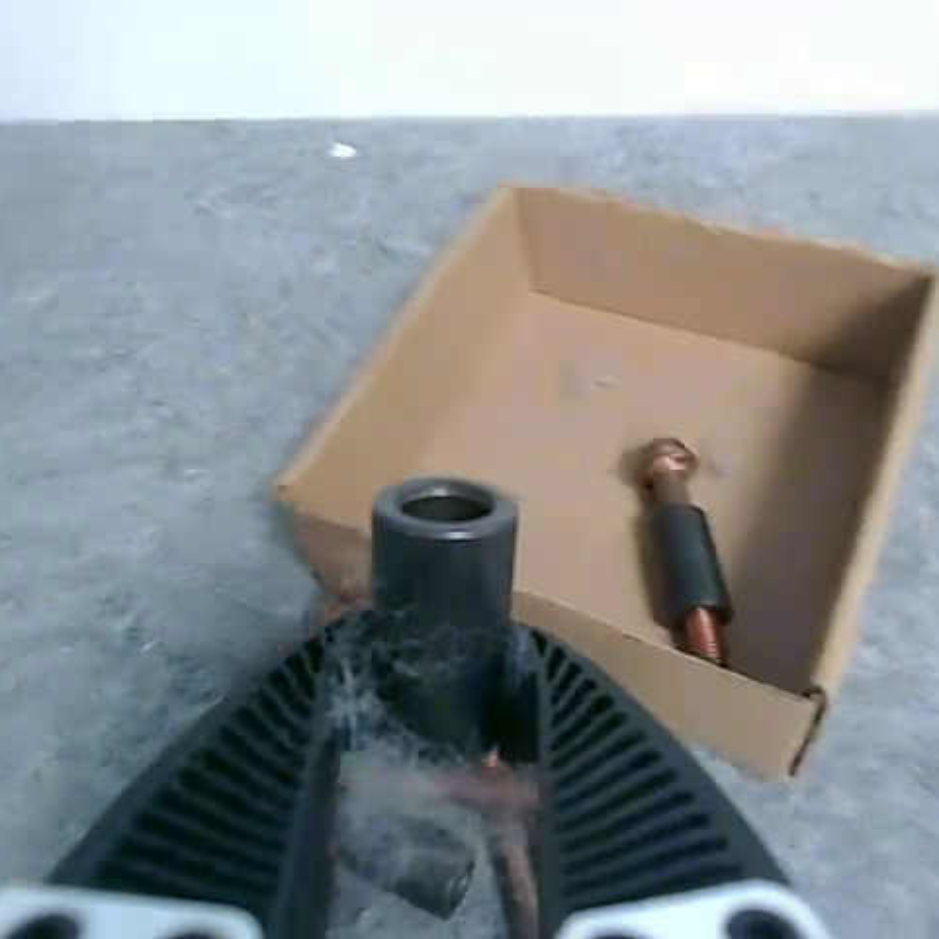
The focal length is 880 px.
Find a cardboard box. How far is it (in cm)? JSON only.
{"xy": [585, 327], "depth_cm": 34.0}
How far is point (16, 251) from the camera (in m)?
0.415
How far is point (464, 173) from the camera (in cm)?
41.8
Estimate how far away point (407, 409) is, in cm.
29.3
